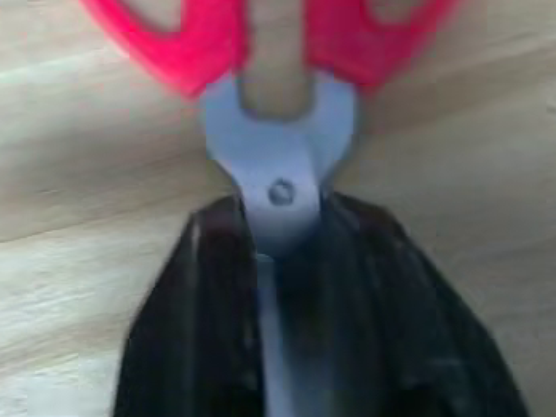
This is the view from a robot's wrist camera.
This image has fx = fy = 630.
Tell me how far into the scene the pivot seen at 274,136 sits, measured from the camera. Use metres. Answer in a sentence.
The distance between the lens and the pivot seen at 274,136 is 0.101 metres.
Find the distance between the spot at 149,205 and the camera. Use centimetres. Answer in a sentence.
Seen from the camera, the spot at 149,205 lies at a depth of 10.9 centimetres.
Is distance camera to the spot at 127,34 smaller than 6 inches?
yes
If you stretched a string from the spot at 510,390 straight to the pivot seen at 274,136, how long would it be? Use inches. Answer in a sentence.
The 3D distance between the spot at 510,390 and the pivot seen at 274,136 comes to 2.0 inches.
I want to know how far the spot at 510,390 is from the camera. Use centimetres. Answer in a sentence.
Looking through the camera, the spot at 510,390 is about 7.1 centimetres away.
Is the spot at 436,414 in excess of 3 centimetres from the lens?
yes
